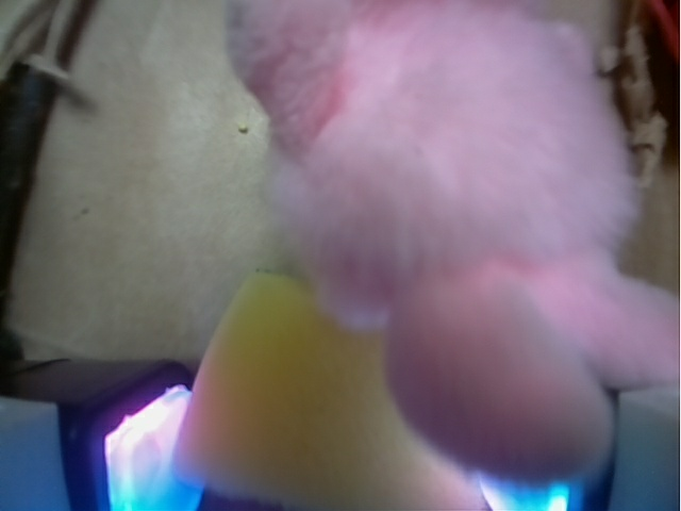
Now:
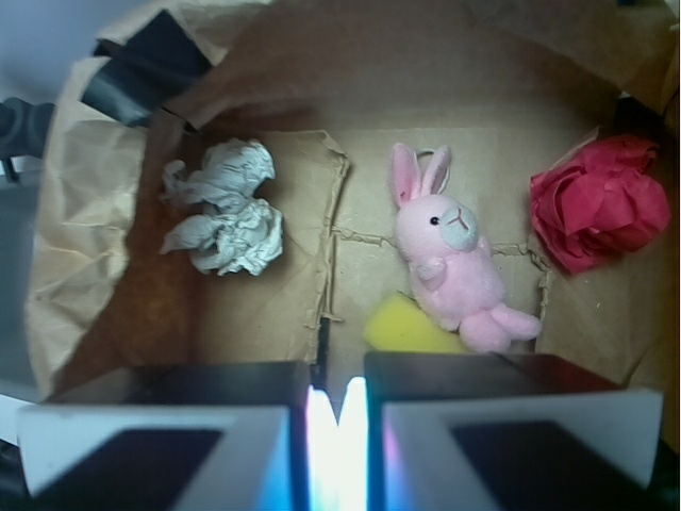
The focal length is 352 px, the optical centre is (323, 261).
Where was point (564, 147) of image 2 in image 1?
out of view
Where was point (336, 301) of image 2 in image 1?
[92, 48]
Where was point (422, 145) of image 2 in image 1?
out of view
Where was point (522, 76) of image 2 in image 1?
out of view
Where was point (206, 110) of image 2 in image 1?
out of view
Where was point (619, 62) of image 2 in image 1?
out of view
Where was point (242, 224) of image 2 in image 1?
out of view
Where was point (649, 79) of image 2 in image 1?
out of view
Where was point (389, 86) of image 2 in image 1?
out of view
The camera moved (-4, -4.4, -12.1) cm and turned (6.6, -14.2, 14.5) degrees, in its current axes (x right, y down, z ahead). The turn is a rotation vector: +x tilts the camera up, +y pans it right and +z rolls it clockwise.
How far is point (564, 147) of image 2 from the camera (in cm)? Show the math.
Same point in image 1: out of view, so can't triangulate
Depth ≈ 17.7 cm
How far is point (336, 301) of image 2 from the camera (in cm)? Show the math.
Same point in image 1: (92, 48)
Lens distortion: too large to triangulate
Depth ≈ 19.3 cm
